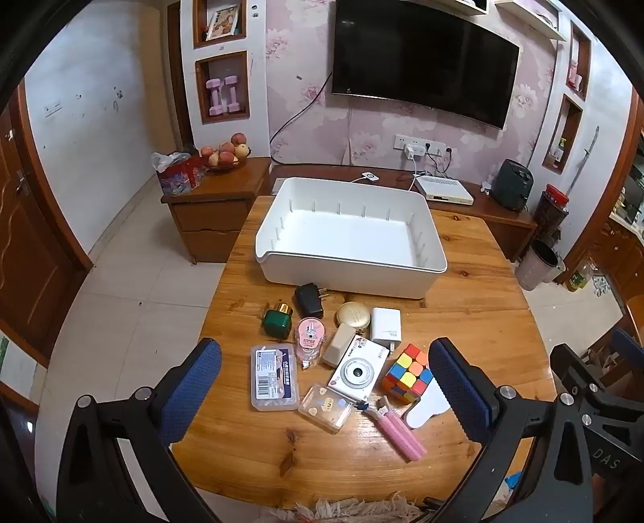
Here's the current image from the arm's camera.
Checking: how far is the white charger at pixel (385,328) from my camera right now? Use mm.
345 millimetres
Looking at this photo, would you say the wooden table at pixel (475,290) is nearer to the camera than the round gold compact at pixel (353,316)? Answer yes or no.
no
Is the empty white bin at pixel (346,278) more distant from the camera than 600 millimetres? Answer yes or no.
no
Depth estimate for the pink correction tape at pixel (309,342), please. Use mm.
336 millimetres
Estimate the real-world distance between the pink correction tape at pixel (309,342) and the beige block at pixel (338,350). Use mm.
51 millimetres
